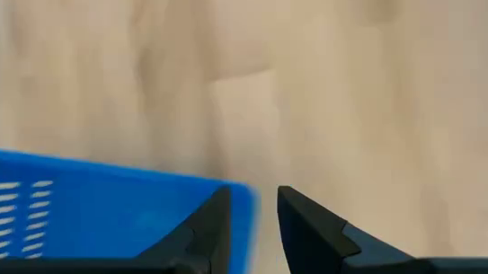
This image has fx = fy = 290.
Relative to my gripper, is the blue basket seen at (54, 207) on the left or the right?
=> left
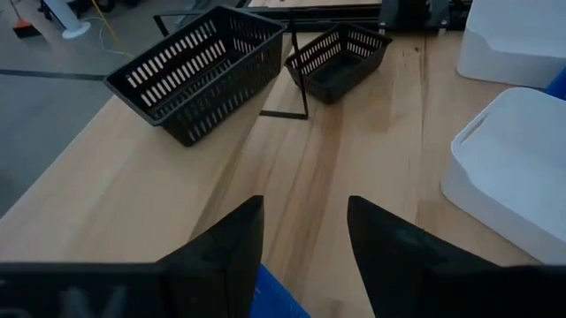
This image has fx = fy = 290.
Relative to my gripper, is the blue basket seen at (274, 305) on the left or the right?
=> left
